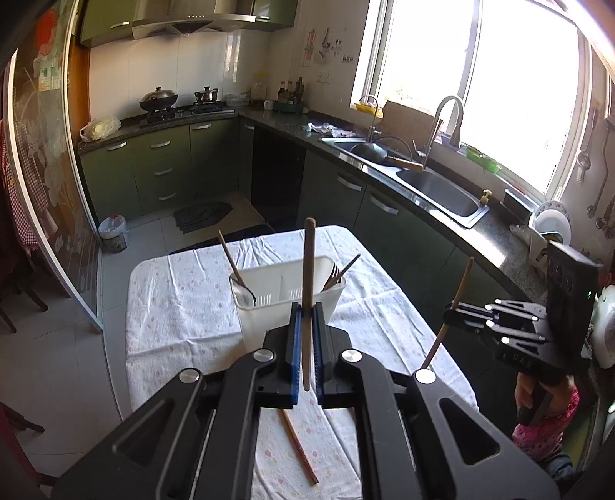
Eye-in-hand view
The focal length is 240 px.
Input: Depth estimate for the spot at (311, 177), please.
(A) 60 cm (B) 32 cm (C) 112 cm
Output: C
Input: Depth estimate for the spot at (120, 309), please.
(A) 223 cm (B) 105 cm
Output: B
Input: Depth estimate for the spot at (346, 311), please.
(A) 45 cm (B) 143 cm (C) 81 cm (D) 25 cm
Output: A
